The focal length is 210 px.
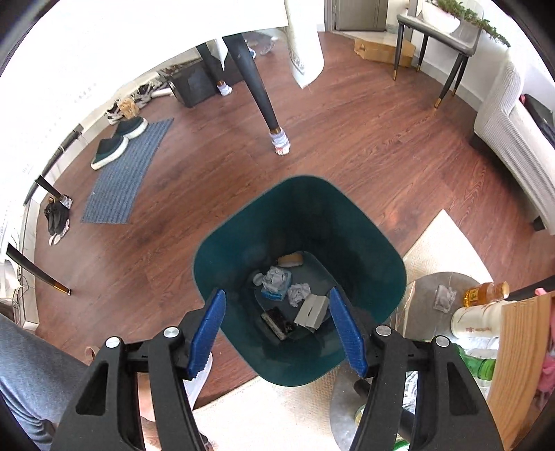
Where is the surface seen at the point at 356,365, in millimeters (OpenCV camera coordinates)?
(31, 51, 66)

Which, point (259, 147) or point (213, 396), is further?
point (259, 147)

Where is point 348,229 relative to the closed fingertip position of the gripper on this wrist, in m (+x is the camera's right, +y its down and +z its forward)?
(0.104, -0.043, 0.175)

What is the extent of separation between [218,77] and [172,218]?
688 millimetres

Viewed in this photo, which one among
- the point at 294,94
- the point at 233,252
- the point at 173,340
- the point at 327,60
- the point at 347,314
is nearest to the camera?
the point at 173,340

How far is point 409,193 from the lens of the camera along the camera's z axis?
22.23 inches

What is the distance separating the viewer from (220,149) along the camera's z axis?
703 mm

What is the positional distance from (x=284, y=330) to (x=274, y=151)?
0.538 meters

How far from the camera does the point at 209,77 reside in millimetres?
758

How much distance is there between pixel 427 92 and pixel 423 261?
3.446 ft

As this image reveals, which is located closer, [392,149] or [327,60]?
[392,149]

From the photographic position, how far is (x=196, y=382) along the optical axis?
402mm

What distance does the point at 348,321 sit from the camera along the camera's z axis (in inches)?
3.31

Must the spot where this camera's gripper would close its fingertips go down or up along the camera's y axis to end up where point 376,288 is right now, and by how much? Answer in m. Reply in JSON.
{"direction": "down", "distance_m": 0.046}

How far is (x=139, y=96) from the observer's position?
0.938m

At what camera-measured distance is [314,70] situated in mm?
325

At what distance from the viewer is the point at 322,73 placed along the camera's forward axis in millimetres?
871

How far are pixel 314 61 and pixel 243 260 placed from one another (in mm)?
415

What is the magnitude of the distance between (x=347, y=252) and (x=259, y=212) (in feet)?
0.549

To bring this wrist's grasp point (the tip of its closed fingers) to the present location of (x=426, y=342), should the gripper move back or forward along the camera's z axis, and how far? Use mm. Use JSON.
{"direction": "back", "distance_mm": 64}

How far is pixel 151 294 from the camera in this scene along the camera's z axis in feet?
1.747

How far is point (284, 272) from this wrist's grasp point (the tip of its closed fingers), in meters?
0.362

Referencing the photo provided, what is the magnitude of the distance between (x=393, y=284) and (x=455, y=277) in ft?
0.857

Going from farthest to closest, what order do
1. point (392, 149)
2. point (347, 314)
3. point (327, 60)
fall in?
point (327, 60)
point (392, 149)
point (347, 314)

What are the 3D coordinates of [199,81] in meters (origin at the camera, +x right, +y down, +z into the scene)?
(-0.357, -0.705, 0.746)

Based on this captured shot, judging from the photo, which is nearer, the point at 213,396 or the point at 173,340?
the point at 173,340

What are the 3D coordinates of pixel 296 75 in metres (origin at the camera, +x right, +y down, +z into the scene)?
(0.041, -0.325, 0.348)
